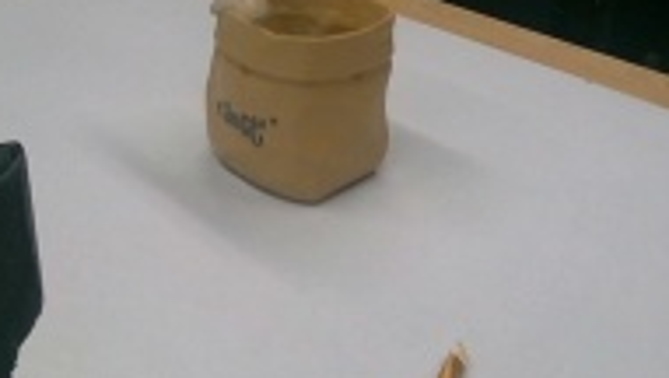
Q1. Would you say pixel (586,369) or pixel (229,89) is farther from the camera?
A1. pixel (229,89)

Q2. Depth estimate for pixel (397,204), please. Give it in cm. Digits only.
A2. 33.4

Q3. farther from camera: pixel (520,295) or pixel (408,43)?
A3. pixel (408,43)

